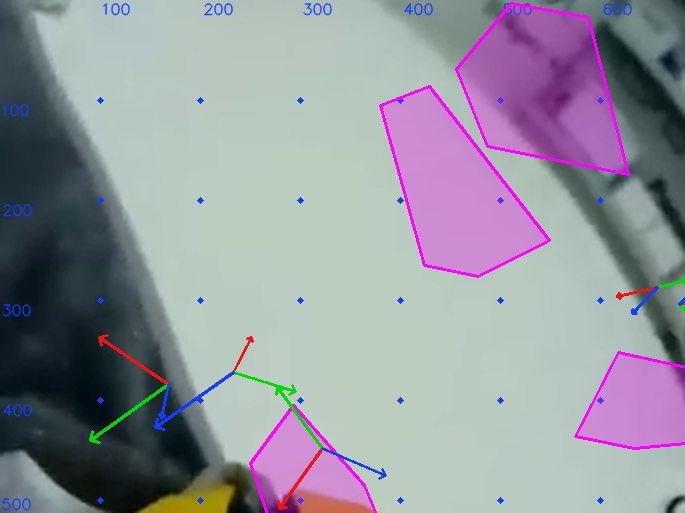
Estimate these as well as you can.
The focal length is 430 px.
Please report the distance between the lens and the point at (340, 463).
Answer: 163mm
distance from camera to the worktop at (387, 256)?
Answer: 264mm
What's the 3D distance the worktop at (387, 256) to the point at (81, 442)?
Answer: 198mm
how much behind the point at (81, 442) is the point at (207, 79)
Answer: 169mm
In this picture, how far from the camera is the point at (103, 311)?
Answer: 140mm
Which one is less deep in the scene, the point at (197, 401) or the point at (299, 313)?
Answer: the point at (197, 401)
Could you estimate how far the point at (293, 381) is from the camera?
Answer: 174mm
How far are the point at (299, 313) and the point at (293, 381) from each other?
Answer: 34mm
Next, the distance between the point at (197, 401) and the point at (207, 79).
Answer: 224mm
